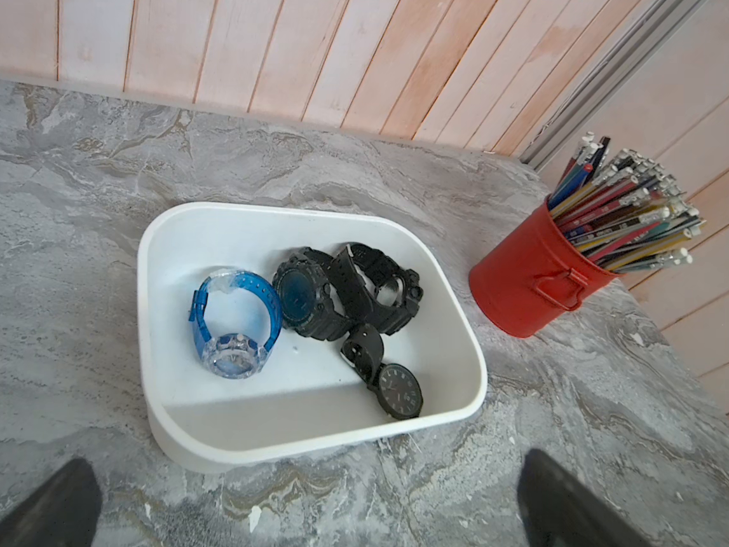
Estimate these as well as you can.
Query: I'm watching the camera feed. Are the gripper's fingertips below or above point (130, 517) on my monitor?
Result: The gripper's fingertips appear above point (130, 517) in the picture.
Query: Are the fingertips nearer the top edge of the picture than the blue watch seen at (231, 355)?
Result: No.
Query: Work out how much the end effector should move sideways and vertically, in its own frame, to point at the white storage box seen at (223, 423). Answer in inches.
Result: Move 2.1 in left and 5.5 in down.
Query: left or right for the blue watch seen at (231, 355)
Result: From what I can see, left.
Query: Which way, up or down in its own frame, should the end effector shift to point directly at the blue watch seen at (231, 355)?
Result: It's down in the gripper's frame.
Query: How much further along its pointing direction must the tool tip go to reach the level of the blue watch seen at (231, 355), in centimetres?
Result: About 15.0 cm, forward only.
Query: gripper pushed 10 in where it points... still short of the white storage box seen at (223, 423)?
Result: No.
